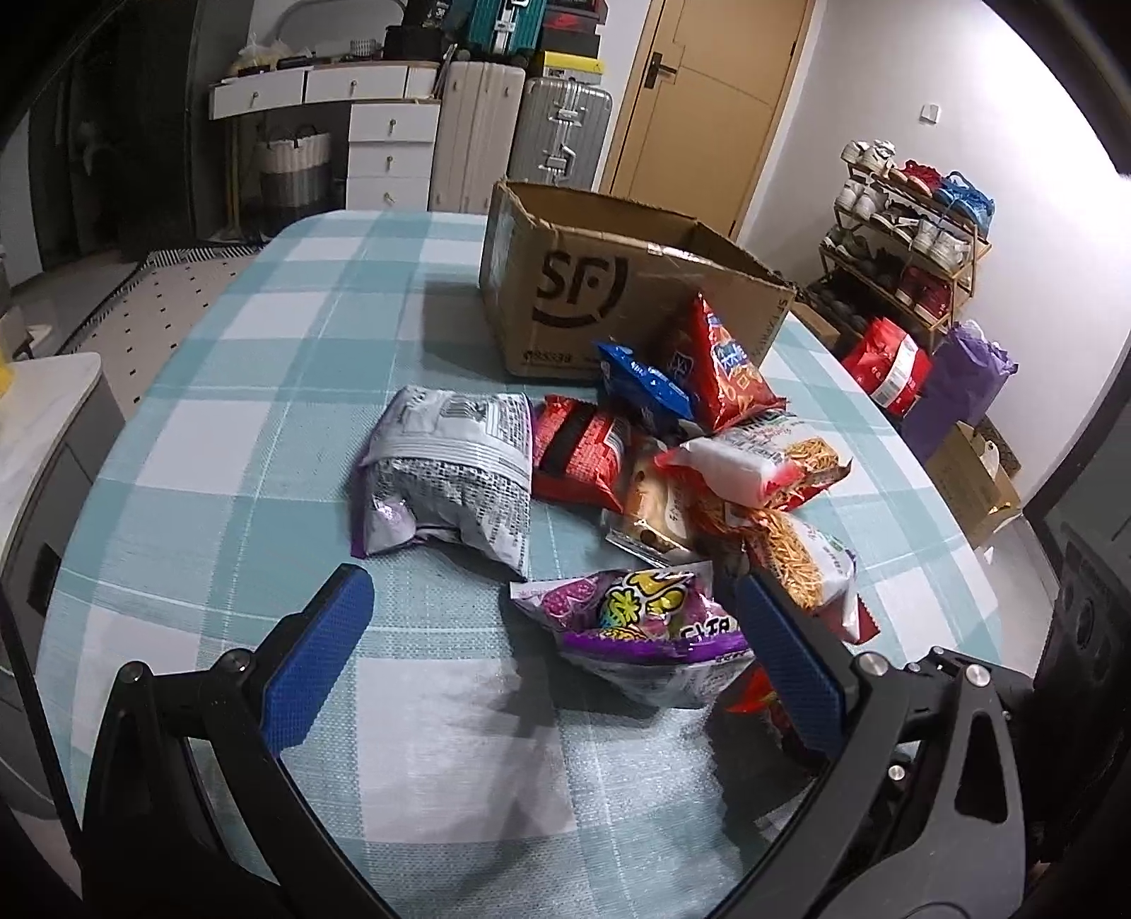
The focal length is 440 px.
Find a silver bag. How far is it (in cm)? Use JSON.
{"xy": [453, 474], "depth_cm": 17.0}
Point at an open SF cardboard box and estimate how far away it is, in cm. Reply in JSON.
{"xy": [623, 297], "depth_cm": 25.4}
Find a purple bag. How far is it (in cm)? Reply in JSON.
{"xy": [637, 630], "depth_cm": 12.8}
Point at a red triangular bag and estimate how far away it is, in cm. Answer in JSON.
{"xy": [729, 368], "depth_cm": 23.6}
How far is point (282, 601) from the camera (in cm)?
15.2
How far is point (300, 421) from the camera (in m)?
0.224
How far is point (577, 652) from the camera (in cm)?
11.6
